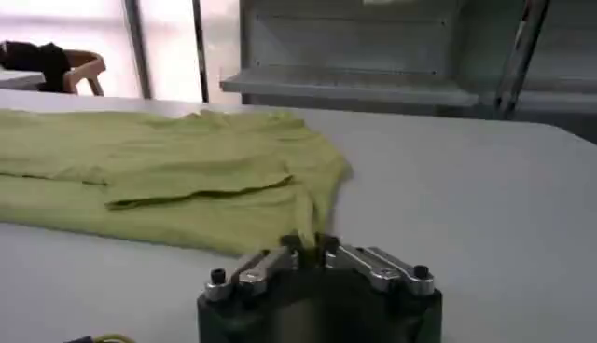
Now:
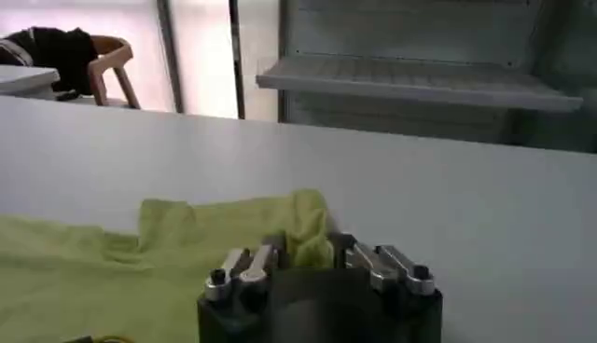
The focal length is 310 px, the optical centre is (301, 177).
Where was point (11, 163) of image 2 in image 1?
[34, 124]
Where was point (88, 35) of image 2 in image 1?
[61, 50]
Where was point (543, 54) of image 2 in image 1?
[458, 65]
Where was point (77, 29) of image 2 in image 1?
[51, 44]
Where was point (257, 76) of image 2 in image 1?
[221, 82]
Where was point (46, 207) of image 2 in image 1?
[69, 143]
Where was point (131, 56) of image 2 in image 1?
[104, 68]
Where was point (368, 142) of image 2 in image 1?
[294, 112]
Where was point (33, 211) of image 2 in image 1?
[61, 144]
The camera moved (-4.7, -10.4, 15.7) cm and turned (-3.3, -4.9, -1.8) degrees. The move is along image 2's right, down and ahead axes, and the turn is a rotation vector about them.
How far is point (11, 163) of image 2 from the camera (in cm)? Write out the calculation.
In image 1: (34, 124)
Lens distortion: small
Corrected for the turn = (34, 124) rotated by (3.3, 4.9, 1.8) degrees = (76, 102)
Shift in x = 76 − 11 = 65 px
Pixels from centre = 76 − 301 = -225 px
Depth = (focal length × move right − pixels from centre × move ahead) ÷ shift = (310 × (-4.7) − (-225) × 15.7) ÷ 65 = (-1457 − (-3532.5)) ÷ 65 = 2075.5 ÷ 65 = 31.9 cm
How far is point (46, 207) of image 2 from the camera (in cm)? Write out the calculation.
In image 1: (69, 143)
Lens distortion: small
Corrected for the turn = (69, 143) rotated by (3.3, 4.9, 1.8) degrees = (108, 121)
Shift in y = 121 − 207 = -86 px
Pixels from centre = 121 − 177 = -56 px
Depth = (focal length × move down − pixels from centre × move ahead) ÷ shift = (310 × (-10.4) − (-56) × 15.7) ÷ (-86) = (-3224 − (-879.2)) ÷ (-86) = -2344.8 ÷ (-86) = 27.3 cm
